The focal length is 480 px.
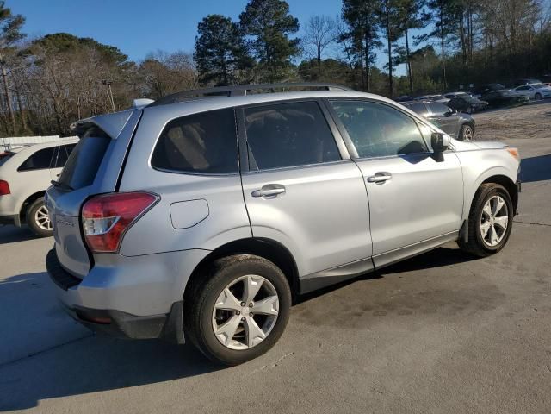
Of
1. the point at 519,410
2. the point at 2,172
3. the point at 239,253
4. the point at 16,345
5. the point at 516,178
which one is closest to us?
the point at 519,410

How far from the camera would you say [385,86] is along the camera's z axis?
2763 inches

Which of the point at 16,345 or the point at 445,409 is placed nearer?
the point at 445,409

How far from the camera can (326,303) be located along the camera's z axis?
170 inches

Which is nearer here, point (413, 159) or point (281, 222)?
point (281, 222)

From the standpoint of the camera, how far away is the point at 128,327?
2.98 m

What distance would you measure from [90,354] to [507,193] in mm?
4267

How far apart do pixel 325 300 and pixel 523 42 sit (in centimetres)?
6747

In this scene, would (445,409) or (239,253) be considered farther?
(239,253)

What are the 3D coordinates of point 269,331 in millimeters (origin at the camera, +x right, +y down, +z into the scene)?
(-40, 884, 3418)

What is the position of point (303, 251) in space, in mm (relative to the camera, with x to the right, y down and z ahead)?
(204, 323, 3508)

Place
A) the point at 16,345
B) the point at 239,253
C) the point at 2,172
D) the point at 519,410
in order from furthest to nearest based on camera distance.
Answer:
the point at 2,172 → the point at 16,345 → the point at 239,253 → the point at 519,410

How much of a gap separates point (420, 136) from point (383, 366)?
221 centimetres

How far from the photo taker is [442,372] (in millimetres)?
3055

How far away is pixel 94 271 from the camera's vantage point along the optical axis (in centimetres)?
296

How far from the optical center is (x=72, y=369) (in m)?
3.55

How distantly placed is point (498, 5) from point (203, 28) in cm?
3794

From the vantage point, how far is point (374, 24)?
62188 millimetres

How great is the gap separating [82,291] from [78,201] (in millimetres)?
563

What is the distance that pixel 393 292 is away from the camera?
14.4 ft

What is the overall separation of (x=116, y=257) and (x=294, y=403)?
54.5 inches

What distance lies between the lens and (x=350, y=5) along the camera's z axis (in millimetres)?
61562

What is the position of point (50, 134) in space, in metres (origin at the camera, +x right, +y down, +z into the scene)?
(-22.96, -7.42, 49.06)
